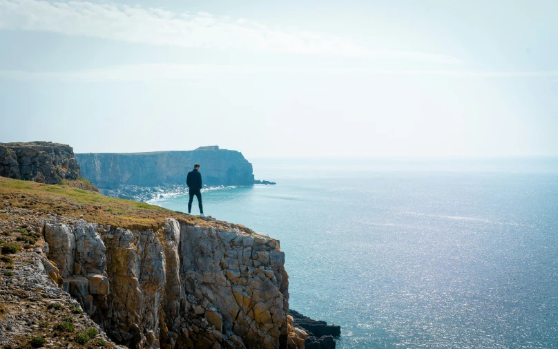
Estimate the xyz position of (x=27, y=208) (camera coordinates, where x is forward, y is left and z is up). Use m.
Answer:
(18.48, 10.53, -1.42)

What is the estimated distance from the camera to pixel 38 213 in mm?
17906

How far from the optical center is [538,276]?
59469mm

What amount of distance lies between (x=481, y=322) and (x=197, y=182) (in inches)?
1352

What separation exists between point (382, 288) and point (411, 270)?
994cm

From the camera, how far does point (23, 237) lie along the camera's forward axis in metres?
15.1

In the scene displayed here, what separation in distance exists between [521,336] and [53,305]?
43.3 m

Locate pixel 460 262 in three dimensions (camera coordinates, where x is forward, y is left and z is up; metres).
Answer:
(68.12, -27.94, -13.52)

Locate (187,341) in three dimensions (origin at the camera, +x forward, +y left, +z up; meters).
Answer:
(21.59, 4.47, -8.17)

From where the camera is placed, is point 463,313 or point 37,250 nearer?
point 37,250

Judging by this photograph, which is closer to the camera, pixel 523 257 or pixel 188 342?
pixel 188 342

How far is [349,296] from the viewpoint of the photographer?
53.4m

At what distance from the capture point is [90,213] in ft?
65.0

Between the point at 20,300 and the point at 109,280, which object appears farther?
the point at 109,280

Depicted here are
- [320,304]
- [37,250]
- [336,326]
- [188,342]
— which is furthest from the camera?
[320,304]

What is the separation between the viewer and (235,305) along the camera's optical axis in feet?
76.5

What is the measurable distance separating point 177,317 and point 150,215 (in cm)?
533

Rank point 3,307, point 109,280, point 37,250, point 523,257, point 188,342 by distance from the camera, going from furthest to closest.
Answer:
point 523,257 > point 188,342 > point 109,280 > point 37,250 > point 3,307

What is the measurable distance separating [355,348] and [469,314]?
49.5ft

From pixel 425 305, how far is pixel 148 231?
3941 cm

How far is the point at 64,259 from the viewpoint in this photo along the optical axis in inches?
623

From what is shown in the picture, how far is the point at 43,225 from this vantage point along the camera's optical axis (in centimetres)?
1656

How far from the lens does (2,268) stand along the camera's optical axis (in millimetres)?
13047
